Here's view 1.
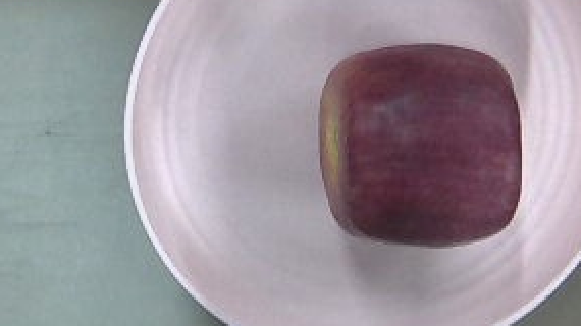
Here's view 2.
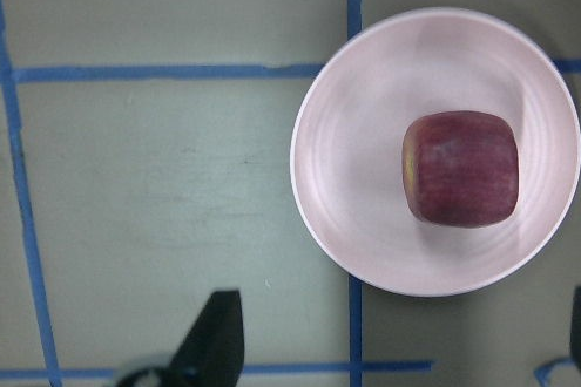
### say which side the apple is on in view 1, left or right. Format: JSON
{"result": "right"}

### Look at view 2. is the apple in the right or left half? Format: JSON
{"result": "right"}

